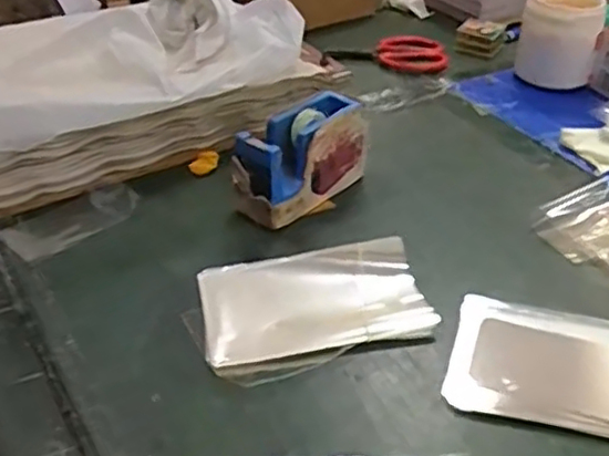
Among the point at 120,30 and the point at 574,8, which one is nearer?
the point at 120,30

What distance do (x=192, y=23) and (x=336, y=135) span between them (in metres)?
0.249

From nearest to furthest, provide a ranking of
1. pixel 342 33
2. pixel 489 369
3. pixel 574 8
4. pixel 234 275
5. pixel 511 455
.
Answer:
pixel 511 455
pixel 489 369
pixel 234 275
pixel 574 8
pixel 342 33

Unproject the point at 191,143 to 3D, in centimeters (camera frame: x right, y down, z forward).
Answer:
(-11.3, -8.5, 73.6)

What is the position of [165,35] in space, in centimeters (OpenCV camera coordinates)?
(-14.9, -20.7, 79.3)

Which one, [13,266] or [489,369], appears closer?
[489,369]

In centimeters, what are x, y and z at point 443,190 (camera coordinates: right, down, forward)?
(13.5, -3.6, 69.7)

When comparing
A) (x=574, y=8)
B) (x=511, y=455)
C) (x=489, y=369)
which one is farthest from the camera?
(x=574, y=8)

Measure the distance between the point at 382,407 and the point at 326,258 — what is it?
0.150m

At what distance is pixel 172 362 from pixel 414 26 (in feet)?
2.357

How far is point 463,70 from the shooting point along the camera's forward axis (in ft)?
3.097

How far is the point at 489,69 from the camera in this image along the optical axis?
0.950 meters

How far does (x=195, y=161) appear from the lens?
28.68 inches

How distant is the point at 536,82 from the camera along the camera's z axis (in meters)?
0.896

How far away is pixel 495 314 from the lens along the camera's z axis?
1.829ft

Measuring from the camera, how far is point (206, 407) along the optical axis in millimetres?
499

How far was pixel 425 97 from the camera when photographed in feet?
2.862

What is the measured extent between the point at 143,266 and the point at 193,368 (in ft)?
0.437

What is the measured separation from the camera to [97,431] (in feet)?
1.579

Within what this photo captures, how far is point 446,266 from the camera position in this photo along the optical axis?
0.611 m

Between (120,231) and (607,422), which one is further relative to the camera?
(120,231)

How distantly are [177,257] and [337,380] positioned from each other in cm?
19.2

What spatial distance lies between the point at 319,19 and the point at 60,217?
543mm
